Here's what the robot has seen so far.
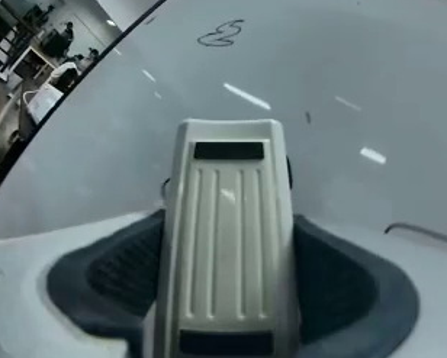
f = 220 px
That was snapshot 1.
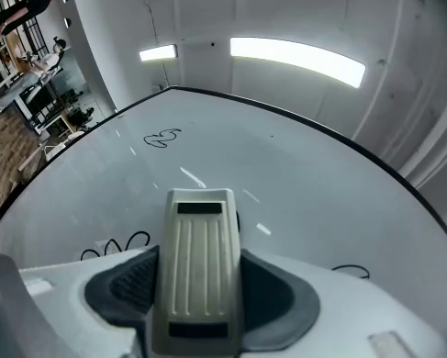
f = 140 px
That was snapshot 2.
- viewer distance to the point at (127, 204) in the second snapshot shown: 0.138 m
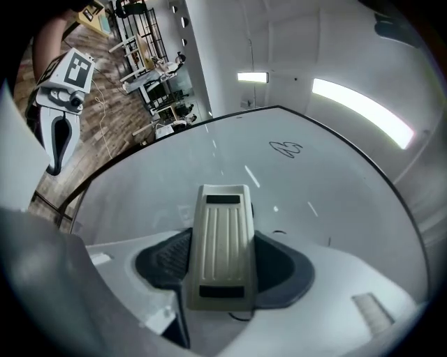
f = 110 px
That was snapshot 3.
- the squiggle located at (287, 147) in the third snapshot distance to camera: 0.195 m
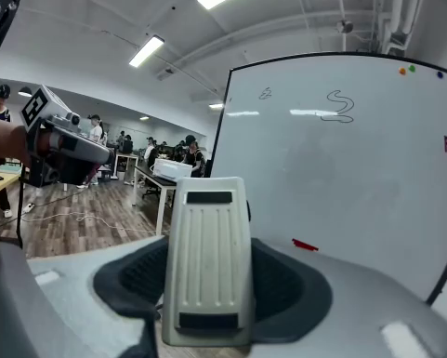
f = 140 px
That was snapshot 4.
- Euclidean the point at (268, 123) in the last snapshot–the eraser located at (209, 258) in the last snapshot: 0.637 m
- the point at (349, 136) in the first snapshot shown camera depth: 0.156 m
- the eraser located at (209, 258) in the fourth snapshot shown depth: 0.078 m
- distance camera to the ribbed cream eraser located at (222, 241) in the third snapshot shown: 0.077 m
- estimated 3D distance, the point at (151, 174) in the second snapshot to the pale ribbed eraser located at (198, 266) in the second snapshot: 0.136 m
